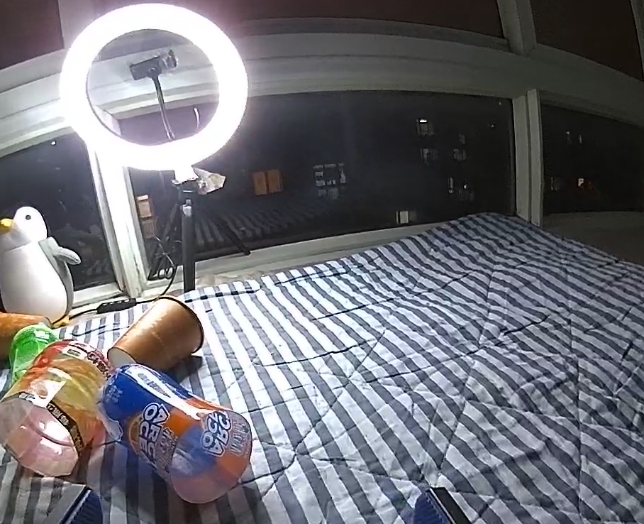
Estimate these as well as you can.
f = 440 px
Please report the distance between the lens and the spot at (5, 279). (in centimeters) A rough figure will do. It's about 58 centimeters away.
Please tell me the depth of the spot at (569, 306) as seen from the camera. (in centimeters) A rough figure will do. It's 49 centimeters away.
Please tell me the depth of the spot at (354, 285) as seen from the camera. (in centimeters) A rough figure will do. It's roughly 63 centimeters from the lens.
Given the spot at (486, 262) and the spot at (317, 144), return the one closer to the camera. Pretty sure it's the spot at (486, 262).
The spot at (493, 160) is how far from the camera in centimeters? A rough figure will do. I'd estimate 100 centimeters.
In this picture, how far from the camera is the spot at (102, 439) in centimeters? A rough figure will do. 32 centimeters.
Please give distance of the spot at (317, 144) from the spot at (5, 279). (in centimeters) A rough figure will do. The distance is about 61 centimeters.
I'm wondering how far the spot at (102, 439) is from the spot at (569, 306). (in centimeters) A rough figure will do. It comes to 54 centimeters.
